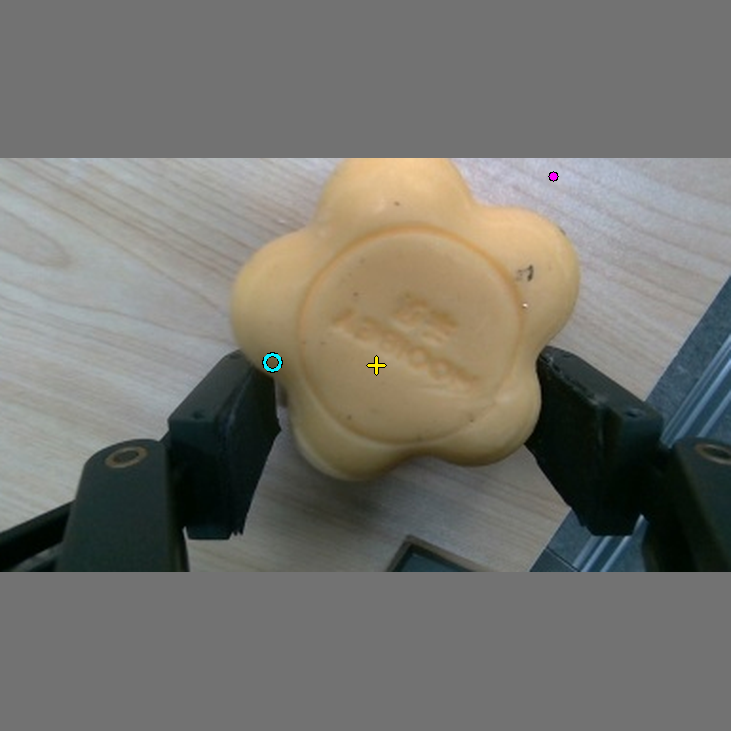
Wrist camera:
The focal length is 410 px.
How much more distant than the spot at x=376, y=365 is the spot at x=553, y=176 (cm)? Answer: ~3.0 centimetres
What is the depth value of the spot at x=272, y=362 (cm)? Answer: ~6.6 centimetres
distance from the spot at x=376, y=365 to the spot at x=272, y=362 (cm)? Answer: ~1.7 centimetres
